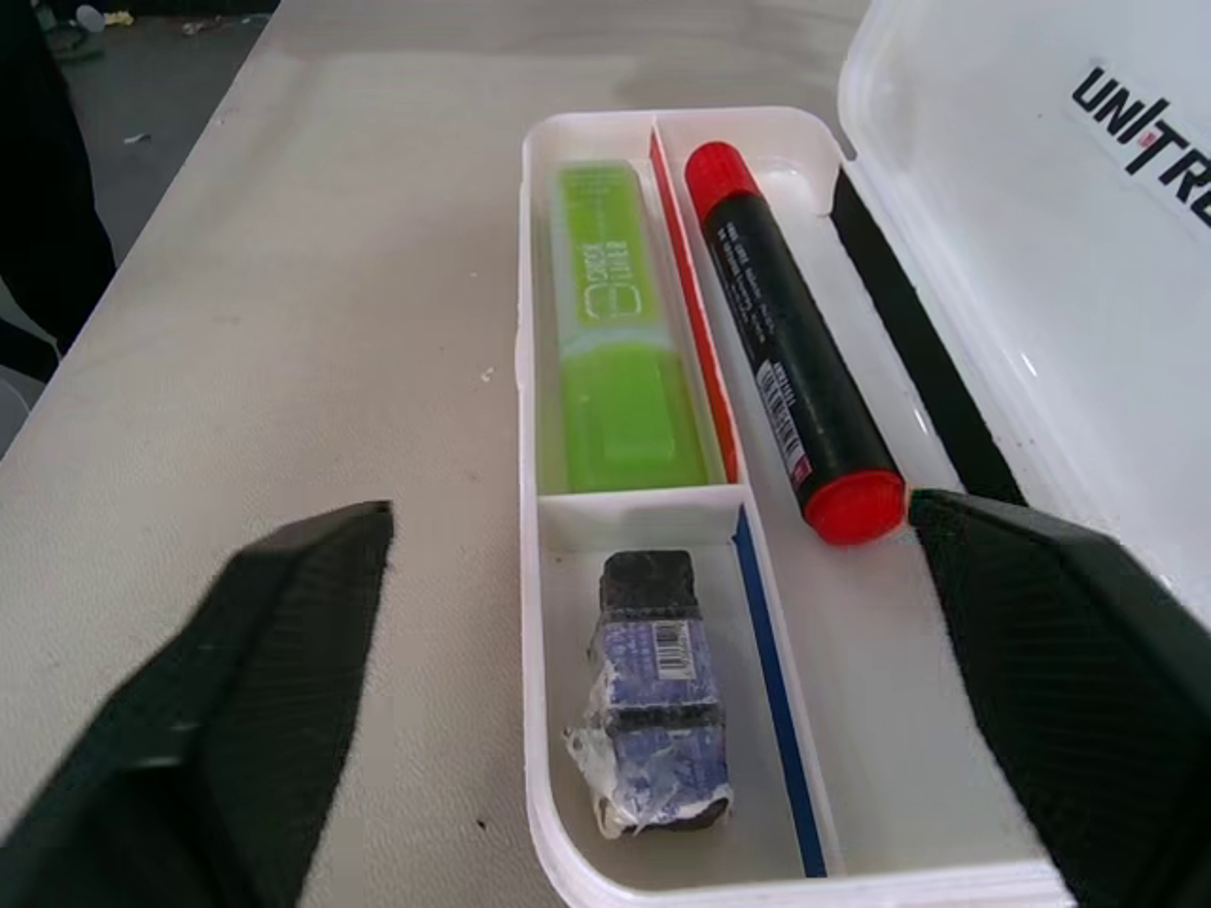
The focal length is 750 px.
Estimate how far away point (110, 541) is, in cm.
14.9
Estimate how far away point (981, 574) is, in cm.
8.4
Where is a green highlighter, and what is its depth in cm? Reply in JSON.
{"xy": [629, 411], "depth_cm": 14.6}
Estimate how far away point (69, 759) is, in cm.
5.5
